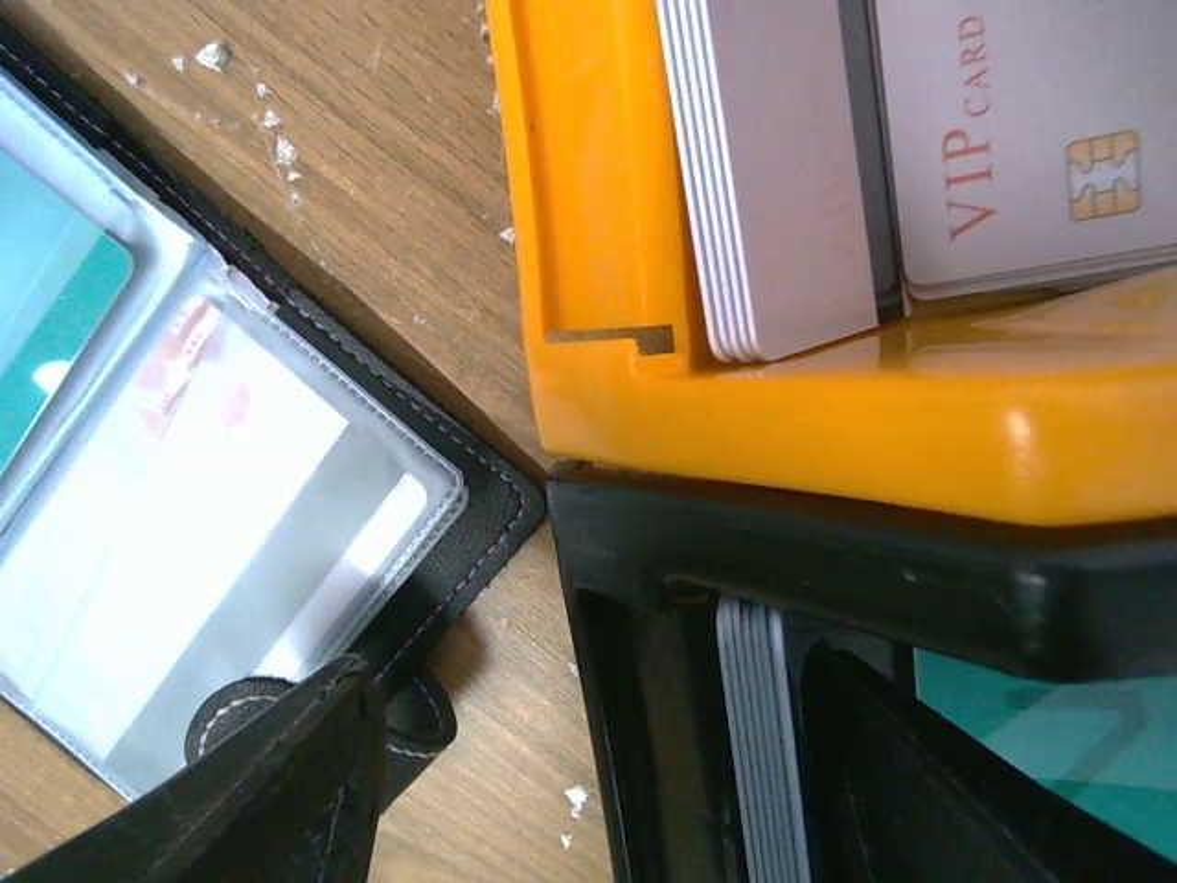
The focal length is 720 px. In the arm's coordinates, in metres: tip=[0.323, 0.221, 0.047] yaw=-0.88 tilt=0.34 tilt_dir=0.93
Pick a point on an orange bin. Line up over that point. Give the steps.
Orange bin: at (1032, 414)
Going straight down, the gripper lands at: (595, 691)
Gap right in the picture ≈ 0.032 m
Gap up in the picture ≈ 0.041 m
Picture right, in the arm's axes = (cos(yaw), sin(yaw)) = (cos(-0.88), sin(-0.88)) = (0.637, -0.771)
Picture up, in the arm's axes = (-sin(yaw), cos(yaw)) = (0.771, 0.637)
Move = gap right × picture right + gap up × picture up = 0.032 × (0.637, -0.771) + 0.041 × (0.771, 0.637) = (0.052, 0.001) m
Target = tip + move = (0.323, 0.221) + (0.052, 0.001) = (0.375, 0.222) m
Length of the move = √(0.052² + 0.001²) = 0.052 m
Already lined up (within 0.02 m)? 0.052 ≥ 0.02, so no
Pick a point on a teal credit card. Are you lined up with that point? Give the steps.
Teal credit card: at (63, 271)
Going straight down, the gripper lands at: (595, 691)
Gap right in the picture ≈ -0.089 m
Gap up in the picture ≈ 0.060 m
Picture right, in the arm's axes = (cos(yaw), sin(yaw)) = (cos(-0.88), sin(-0.88)) = (0.637, -0.771)
Picture up, in the arm's axes = (-sin(yaw), cos(yaw)) = (0.771, 0.637)
Move = gap right × picture right + gap up × picture up = -0.089 × (0.637, -0.771) + 0.060 × (0.771, 0.637) = (-0.010, 0.107) m
Target = tip + move = (0.323, 0.221) + (-0.010, 0.107) = (0.313, 0.328) m
Length of the move = √((-0.010)² + 0.107²) = 0.107 m
Lined up (within 0.02 m)? 0.107 ≥ 0.02, so no
